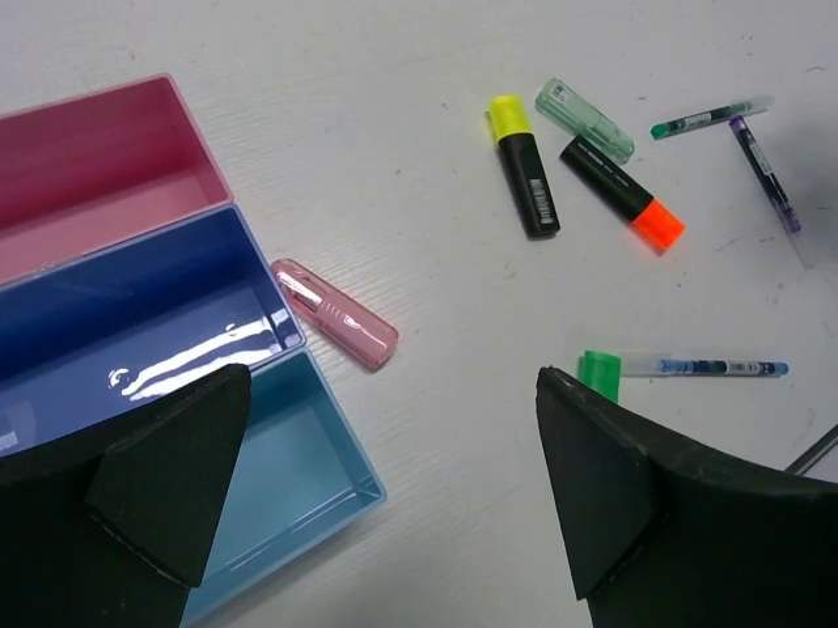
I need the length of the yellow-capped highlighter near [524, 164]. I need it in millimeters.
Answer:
109 mm
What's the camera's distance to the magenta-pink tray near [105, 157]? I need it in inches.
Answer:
10.6 in
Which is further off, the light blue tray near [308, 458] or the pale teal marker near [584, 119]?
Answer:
The pale teal marker
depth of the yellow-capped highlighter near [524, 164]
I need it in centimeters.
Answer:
35.5 cm
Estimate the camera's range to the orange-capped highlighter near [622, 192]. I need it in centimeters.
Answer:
37.2 cm
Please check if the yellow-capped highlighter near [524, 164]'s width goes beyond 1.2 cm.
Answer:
Yes
